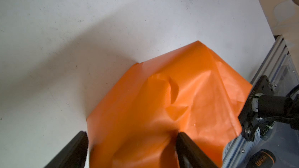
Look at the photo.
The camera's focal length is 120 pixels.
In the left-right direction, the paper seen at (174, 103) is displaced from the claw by 0.03 m to the right.
